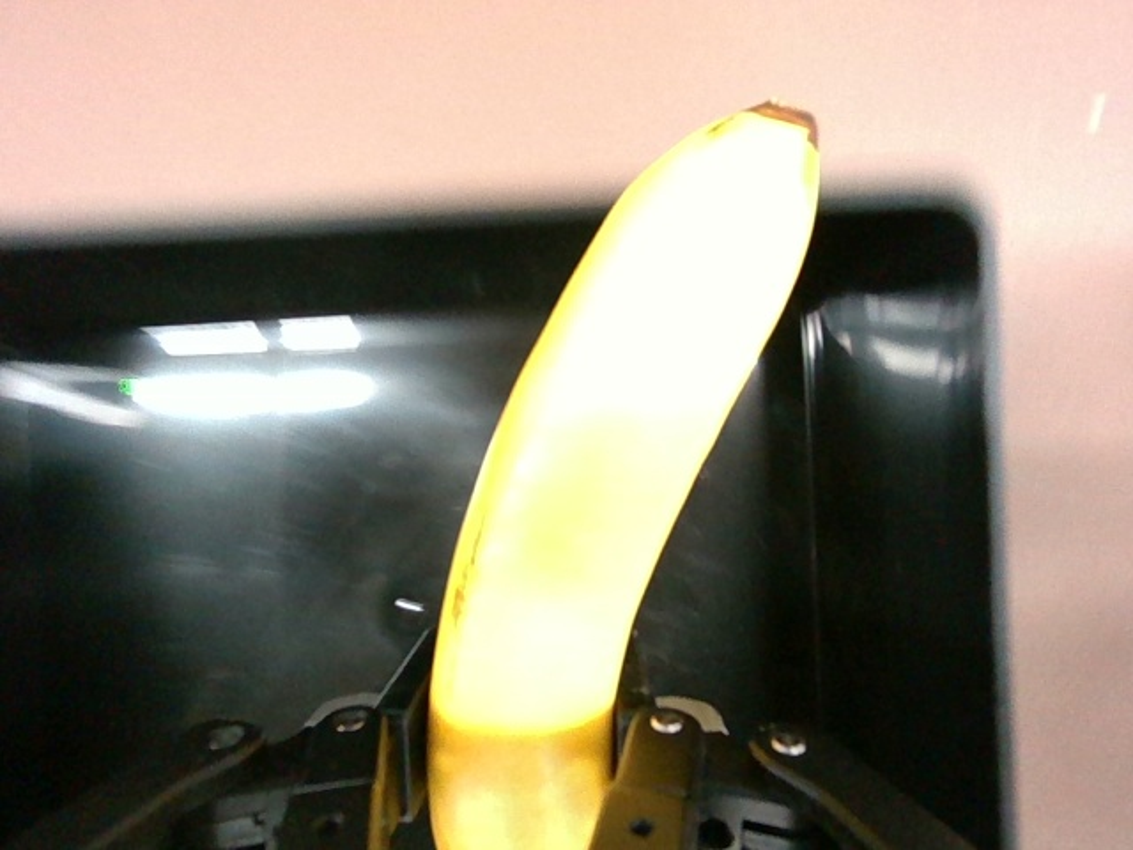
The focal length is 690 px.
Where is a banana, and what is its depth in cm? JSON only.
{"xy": [647, 349], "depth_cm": 10.5}
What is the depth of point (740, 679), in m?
0.255
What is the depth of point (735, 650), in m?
0.255
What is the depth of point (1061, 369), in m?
0.255
